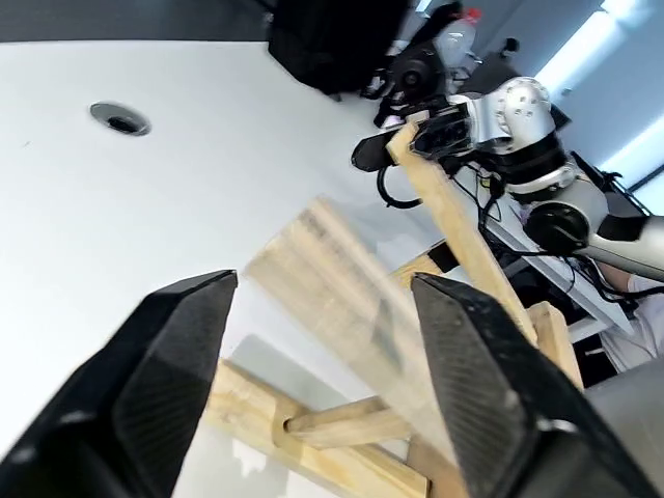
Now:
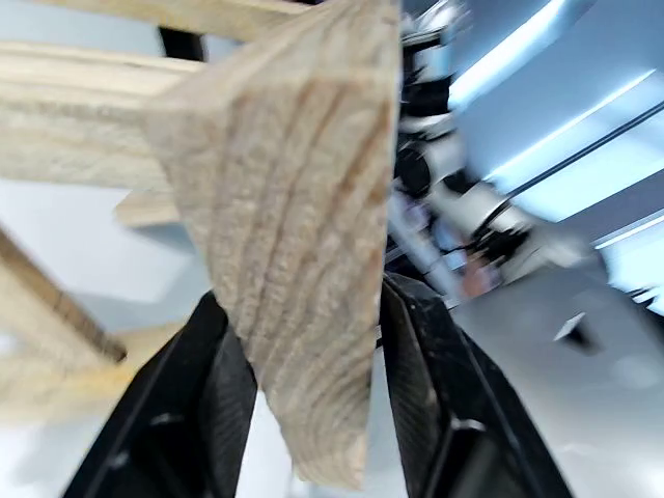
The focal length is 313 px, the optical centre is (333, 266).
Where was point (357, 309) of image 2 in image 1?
moved
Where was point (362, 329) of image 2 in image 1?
moved
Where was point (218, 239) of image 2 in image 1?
moved
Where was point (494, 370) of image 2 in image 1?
on the gripper
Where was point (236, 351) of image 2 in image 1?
on the gripper
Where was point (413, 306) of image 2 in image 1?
on the gripper
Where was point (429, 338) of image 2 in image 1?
on the gripper
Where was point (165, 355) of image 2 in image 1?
on the gripper
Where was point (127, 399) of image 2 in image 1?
on the gripper
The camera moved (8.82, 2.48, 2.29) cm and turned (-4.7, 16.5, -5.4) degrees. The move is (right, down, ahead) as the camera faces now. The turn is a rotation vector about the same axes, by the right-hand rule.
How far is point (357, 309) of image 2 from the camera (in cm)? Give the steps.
Same point in image 1: it moved, so can't triangulate
Estimated depth ≈ 6.4 cm
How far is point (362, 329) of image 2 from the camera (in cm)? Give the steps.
Same point in image 1: it moved, so can't triangulate
Estimated depth ≈ 6.6 cm
